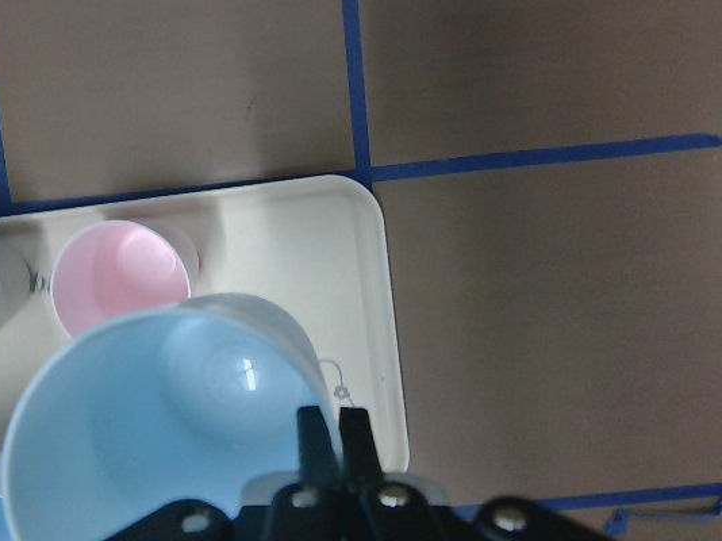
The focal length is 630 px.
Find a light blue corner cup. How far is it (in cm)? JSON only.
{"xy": [171, 405], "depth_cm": 20.8}
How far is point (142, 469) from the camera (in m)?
0.189
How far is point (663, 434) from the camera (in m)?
0.429
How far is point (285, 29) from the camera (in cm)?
40.1
